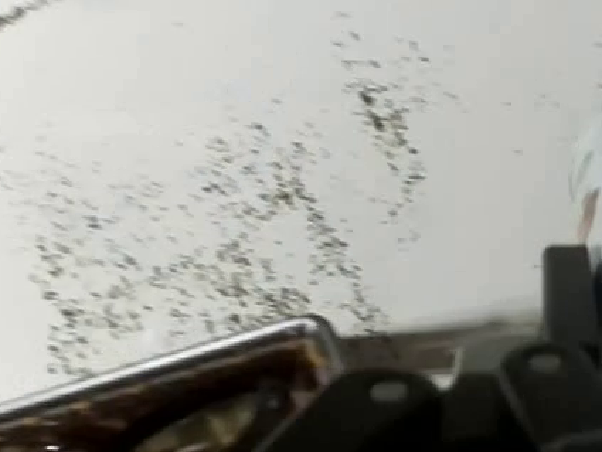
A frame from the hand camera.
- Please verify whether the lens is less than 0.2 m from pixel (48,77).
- nope
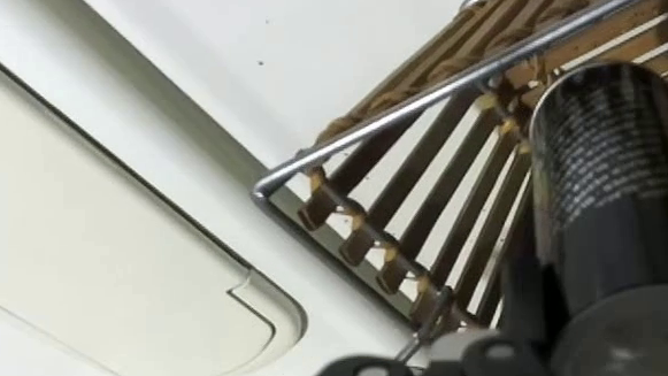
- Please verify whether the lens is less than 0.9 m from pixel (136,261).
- yep
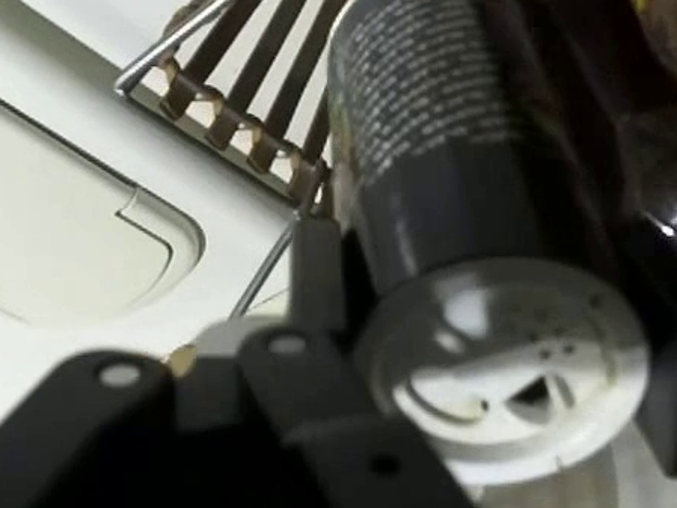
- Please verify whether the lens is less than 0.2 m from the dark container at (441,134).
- yep
